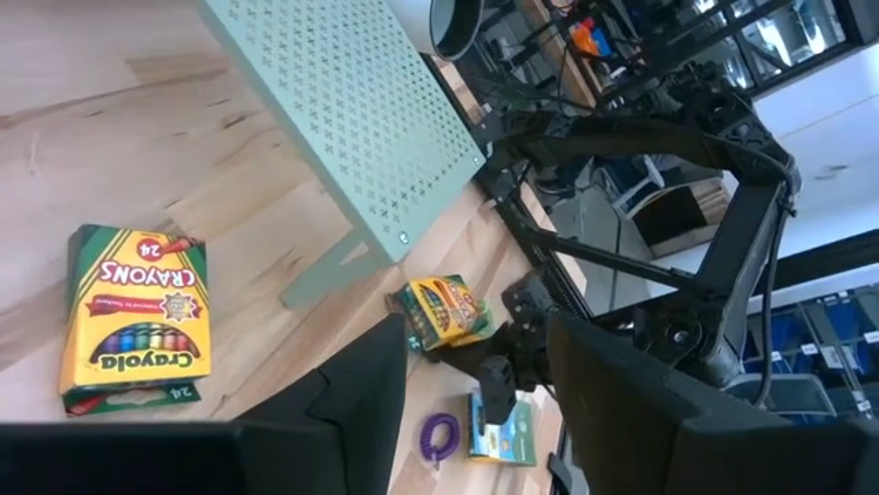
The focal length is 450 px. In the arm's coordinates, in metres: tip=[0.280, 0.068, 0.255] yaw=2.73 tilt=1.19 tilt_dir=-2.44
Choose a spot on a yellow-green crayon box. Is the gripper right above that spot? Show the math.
Yellow-green crayon box: at (139, 334)
Going straight down, the gripper lands at: (119, 471)
Offset right in the image ≈ -0.026 m (measured parallel to the ground, though from here the point appears right of the landing spot)
Offset up in the image ≈ 0.069 m
Image right, in the arm's axes = (cos(yaw), sin(yaw)) = (cos(2.73), sin(2.73)) = (-0.916, 0.400)
Image up, in the arm's axes = (-sin(yaw), cos(yaw)) = (-0.400, -0.916)
Move = offset right × image right + offset up × image up = -0.026 × (-0.916, 0.400) + 0.069 × (-0.400, -0.916) = (-0.004, -0.074) m
Target = tip + move = (0.280, 0.068) + (-0.004, -0.074) = (0.276, -0.006) m
Length of the move = √((-0.004)² + (-0.074)²) = 0.074 m
Lined up (within 0.02 m)? 0.074 ≥ 0.02, so no
